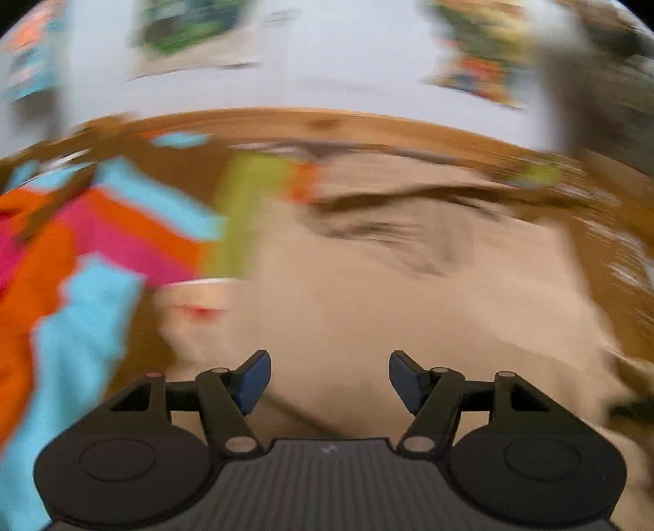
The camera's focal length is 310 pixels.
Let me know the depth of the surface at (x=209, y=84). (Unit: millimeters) 497 mm, roughly.
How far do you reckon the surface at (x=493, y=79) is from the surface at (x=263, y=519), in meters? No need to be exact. My estimate is 0.76 m.
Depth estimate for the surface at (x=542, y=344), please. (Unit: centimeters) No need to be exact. Maybe 26 cm.
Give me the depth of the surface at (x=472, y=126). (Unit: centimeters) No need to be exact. Approximately 55 cm.
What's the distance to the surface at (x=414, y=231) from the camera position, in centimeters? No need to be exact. 36 cm from the camera.
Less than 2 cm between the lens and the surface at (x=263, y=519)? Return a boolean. False
